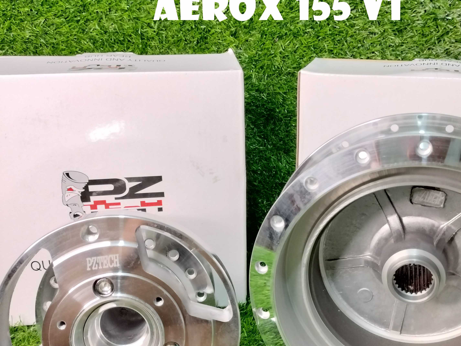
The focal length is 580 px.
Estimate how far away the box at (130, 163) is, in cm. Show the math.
Edge pixels: (235, 56), (236, 298)
Real size ≈ 21.3 cm
Apparent size = √((236 - 235)² + (298 - 56)²) = 242 px
Depth = focal length · real size / apparent size = 580 · 21.3 / 242 = 51.0 cm
